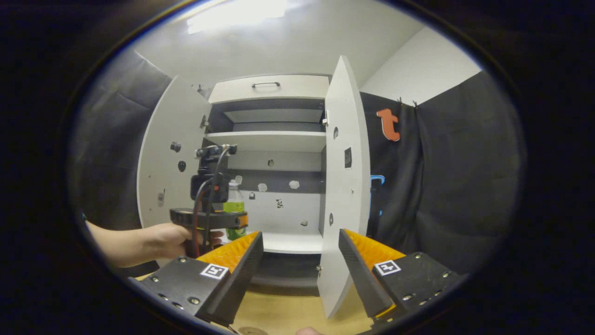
Query: What's the distance between the surface at column 359, row 66 and the surface at column 411, row 217?
A: 234.1 centimeters
B: 112.6 centimeters
Result: A
Query: Determine whether the surface at column 319, row 65 is positioned at a distance of less than 400 centimeters from the camera.
A: Yes
B: No
Result: A
Query: The surface at column 307, row 218 is how far from the camera?
A: 75.1 centimeters
B: 113.2 centimeters
C: 49.8 centimeters
Result: A
Query: Guess how far the surface at column 409, row 137 is from the lens.
A: 11.9 centimeters
B: 88.5 centimeters
C: 45.4 centimeters
D: 23.3 centimeters
Result: B
